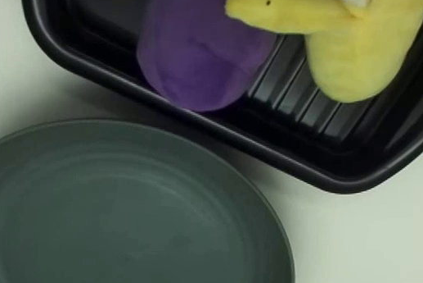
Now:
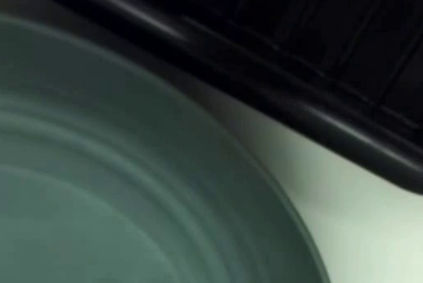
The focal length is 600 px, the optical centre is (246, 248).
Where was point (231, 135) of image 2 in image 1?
[237, 170]
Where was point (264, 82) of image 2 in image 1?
[253, 143]
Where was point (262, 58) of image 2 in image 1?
[252, 131]
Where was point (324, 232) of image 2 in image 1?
[289, 206]
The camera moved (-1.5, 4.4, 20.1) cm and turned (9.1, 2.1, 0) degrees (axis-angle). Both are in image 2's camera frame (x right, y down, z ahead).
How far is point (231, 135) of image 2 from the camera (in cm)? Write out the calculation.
Same point in image 1: (237, 170)
Lens distortion: small
With the camera's turn undone = (237, 170) rotated by (-9.1, -2.1, 0) degrees = (215, 266)
Parallax in y = 266 - 135 = 131 px
Pixels from centre = 266 - 248 = 18 px
Depth = (focal length * move down - pixels from centre * move ahead) / parallax = (600 * 4.4 - 18 * 20.1) / 131 = (2640 - 361.8) / 131 = 2278.2 / 131 = 17.4 cm
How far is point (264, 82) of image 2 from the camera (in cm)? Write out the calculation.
Same point in image 1: (253, 143)
Lens distortion: small
With the camera's turn undone = (253, 143) rotated by (-9.1, -2.1, 0) degrees = (231, 239)
Parallax in y = 239 - 82 = 157 px
Pixels from centre = 239 - 248 = -9 px
Depth = (focal length * move down - pixels from centre * move ahead) / parallax = (600 * 4.4 - (-9) * 20.1) / 157 = (2640 - (-180.9)) / 157 = 2820.9 / 157 = 18.0 cm
